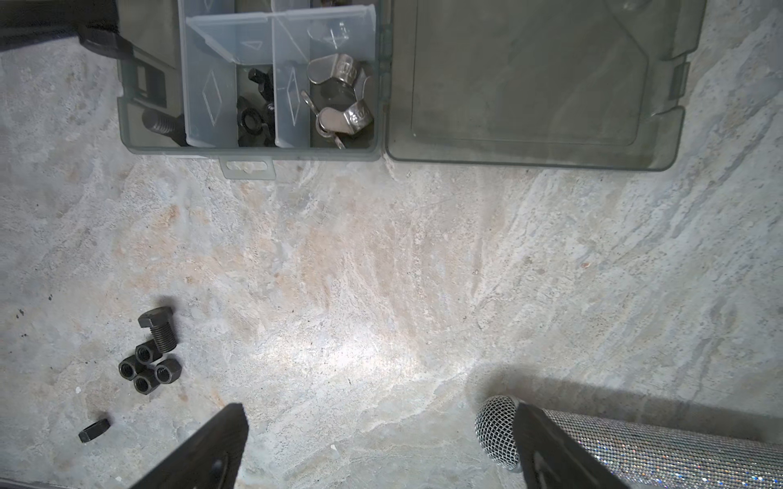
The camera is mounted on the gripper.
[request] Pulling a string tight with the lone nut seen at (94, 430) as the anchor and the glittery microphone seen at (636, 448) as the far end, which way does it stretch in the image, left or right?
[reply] Right.
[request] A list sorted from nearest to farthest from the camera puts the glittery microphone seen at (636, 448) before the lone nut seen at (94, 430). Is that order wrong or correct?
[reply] Correct.
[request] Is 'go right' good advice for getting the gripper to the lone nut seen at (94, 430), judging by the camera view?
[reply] No.
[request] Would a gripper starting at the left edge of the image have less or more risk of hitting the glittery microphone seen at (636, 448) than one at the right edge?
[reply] Less.
